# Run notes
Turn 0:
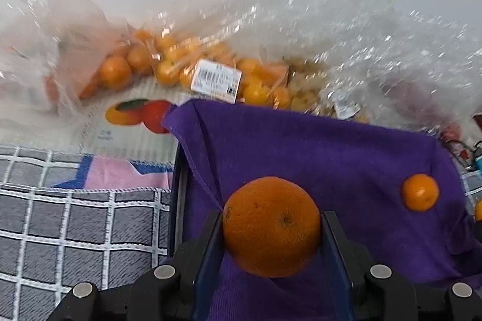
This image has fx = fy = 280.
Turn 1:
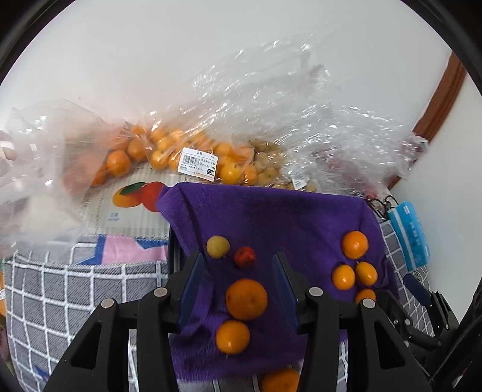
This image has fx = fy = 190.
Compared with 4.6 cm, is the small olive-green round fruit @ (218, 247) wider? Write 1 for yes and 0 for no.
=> 0
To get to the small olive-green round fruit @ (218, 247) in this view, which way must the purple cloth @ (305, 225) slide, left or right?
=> left
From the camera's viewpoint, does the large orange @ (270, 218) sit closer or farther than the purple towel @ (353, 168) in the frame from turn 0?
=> closer
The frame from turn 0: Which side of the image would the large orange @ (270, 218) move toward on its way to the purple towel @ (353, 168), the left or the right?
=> right
